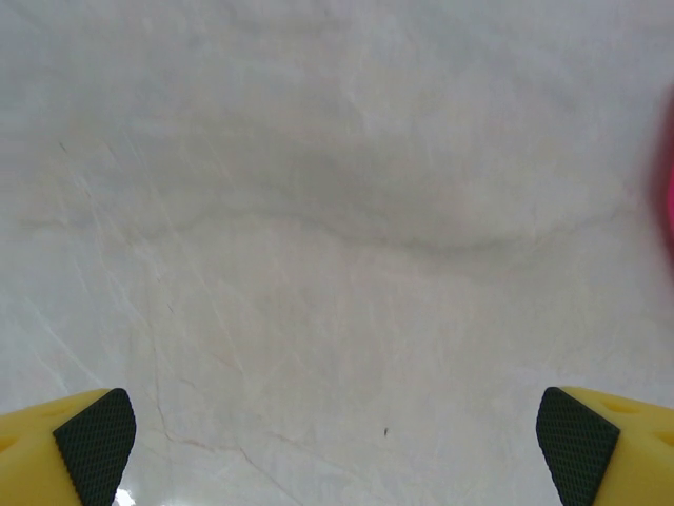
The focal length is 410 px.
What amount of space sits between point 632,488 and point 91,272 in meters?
0.218

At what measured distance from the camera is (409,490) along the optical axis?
0.676 ft

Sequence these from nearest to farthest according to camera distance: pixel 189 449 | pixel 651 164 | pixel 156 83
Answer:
pixel 189 449
pixel 156 83
pixel 651 164

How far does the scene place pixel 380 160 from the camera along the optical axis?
22.6cm

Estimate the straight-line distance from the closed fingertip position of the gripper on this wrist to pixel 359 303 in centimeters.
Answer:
12.4

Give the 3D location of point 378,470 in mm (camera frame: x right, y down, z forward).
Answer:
(24, 108, 206)

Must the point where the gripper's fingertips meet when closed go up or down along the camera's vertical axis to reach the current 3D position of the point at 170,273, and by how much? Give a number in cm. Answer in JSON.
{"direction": "up", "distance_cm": 2.6}

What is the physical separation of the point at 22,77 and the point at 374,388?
9.52 inches

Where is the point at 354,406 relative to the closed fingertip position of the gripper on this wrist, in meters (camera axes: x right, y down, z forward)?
(0.011, 0.041, 0.116)

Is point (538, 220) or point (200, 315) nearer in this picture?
point (200, 315)

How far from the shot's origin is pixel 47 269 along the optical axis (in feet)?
0.660

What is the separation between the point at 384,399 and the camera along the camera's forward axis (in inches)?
8.29

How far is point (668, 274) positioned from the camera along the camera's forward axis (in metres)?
0.236

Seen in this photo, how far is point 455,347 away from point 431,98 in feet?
0.455

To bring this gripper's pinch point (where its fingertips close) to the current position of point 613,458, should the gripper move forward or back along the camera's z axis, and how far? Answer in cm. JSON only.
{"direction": "back", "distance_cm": 2.2}

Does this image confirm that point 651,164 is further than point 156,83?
Yes

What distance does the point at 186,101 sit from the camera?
0.719ft

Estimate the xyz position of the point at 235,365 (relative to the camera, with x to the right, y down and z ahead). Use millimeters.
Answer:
(-47, 55, 205)

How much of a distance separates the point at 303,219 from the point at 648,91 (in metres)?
0.226

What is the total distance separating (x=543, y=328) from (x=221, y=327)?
0.563ft

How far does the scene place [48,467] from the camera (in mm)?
68

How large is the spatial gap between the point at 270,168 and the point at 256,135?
19 mm

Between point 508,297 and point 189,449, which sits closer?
point 189,449

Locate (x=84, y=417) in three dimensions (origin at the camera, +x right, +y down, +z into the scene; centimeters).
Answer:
(-4.7, 3.1, 7.7)

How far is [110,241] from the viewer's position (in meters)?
0.206

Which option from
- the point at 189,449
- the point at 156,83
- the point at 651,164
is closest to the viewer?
the point at 189,449

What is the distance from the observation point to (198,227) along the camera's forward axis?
0.211 m
